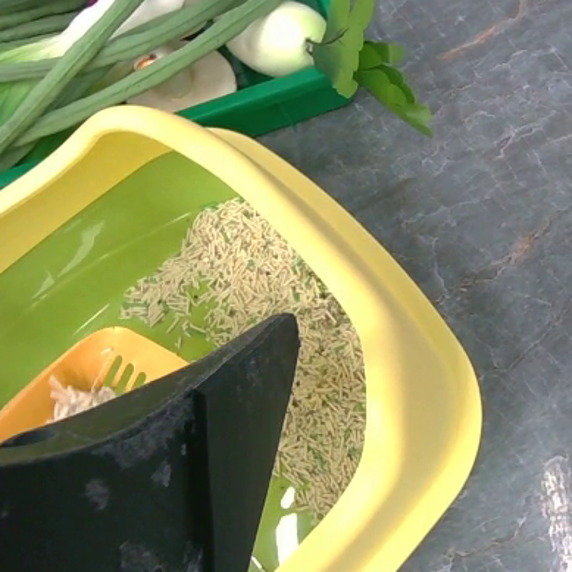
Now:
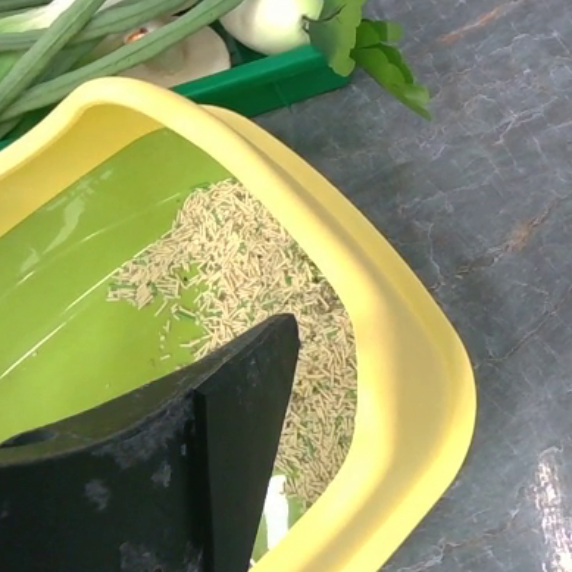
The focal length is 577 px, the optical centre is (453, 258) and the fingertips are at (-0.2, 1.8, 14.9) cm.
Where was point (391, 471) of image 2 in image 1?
[400, 480]
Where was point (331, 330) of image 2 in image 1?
[339, 344]
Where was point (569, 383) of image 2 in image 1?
out of view
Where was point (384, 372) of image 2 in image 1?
[391, 383]
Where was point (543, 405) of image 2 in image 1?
[547, 414]
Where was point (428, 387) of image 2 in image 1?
[435, 398]
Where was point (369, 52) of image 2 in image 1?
[372, 73]
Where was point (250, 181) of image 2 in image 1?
[257, 200]
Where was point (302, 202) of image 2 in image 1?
[307, 219]
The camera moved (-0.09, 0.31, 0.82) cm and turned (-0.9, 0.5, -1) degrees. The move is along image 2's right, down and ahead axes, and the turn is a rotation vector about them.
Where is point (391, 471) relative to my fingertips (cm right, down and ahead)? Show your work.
In image 1: (400, 480)
Lens distortion: small
With the camera's turn undone = (400, 480) rotated by (0.9, -0.5, 1) degrees = (391, 469)
Parallax in y = 469 - 471 = -2 px, too small to triangulate
Depth by eye: about 22.8 cm
Right of the camera = (x - centre x) * depth / focal length = (391 - 453) * 22.8 / 577 = -2.4 cm
Down from the camera = (y - centre y) * depth / focal length = (471 - 258) * 22.8 / 577 = 8.4 cm
From the fingertips = (right, down, depth) - fingertips = (-2.4, 8.4, 22.8) - (-0.2, 1.8, 14.9) = (-2.2, 6.6, 7.9) cm
Between the fingers? no
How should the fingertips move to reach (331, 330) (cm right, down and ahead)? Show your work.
In image 1: (339, 344)
Lens distortion: small
With the camera's turn undone = (339, 344) rotated by (0.9, -0.5, 1) degrees = (333, 333)
Parallax in y = 333 - 330 = 3 px, too small to triangulate
Depth by eye: about 36.3 cm
Right of the camera = (x - centre x) * depth / focal length = (331 - 453) * 36.3 / 577 = -7.7 cm
Down from the camera = (y - centre y) * depth / focal length = (330 - 258) * 36.3 / 577 = 4.5 cm
From the fingertips = (right, down, depth) - fingertips = (-7.7, 4.5, 36.3) - (-0.2, 1.8, 14.9) = (-7.5, 2.7, 21.4) cm
Between the fingers? no
